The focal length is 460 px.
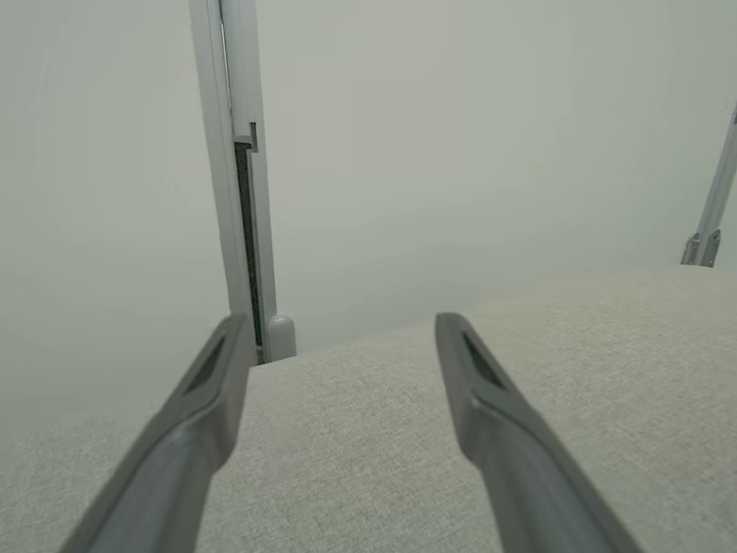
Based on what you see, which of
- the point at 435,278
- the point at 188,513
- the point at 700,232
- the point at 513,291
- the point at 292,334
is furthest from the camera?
the point at 700,232

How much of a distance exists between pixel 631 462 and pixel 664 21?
83.5cm

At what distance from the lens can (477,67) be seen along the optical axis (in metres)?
0.661

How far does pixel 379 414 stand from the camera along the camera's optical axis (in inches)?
10.91

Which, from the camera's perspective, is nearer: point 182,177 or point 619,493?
point 619,493

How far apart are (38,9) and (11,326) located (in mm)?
338

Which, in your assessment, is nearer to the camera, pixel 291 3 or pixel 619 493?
pixel 619 493

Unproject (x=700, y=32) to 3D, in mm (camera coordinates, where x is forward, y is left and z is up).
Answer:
(827, -591, 434)

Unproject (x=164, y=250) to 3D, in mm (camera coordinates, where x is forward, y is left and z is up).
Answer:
(563, 251, 32)

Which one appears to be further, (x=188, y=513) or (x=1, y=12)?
(x=1, y=12)

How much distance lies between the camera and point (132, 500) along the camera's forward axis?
6.0cm

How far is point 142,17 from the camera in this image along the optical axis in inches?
18.41

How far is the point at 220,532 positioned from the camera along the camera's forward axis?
200 mm

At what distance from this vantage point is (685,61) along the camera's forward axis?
83.8 centimetres

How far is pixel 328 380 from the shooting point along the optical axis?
0.319 metres

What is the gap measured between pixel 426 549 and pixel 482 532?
0.088 ft

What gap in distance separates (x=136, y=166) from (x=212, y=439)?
519mm

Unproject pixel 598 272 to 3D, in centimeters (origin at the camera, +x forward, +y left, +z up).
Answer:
(96.0, -47.3, 0.7)

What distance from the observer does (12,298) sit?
0.502 m

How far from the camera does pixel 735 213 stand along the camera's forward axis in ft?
3.521

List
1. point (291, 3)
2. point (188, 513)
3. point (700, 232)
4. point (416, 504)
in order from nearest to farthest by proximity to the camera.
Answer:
point (188, 513), point (416, 504), point (291, 3), point (700, 232)

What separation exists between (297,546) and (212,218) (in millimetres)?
458

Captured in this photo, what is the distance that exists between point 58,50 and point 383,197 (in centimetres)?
41.2
